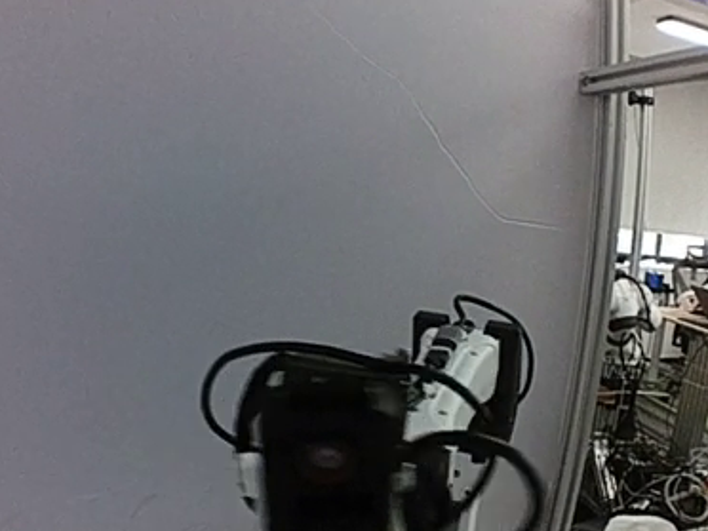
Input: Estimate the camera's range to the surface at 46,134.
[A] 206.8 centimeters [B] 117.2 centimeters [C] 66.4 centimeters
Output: C
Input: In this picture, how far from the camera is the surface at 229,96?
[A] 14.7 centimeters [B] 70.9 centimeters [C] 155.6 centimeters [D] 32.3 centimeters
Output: B
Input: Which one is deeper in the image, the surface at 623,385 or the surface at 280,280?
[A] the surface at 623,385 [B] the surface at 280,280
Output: A
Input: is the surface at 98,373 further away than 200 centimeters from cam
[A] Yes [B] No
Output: B
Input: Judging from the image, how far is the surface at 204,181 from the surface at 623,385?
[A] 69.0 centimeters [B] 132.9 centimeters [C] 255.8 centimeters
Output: C
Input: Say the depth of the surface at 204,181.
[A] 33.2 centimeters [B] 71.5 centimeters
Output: B
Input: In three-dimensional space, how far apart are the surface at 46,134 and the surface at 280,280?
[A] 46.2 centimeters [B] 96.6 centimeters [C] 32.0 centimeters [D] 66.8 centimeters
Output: C
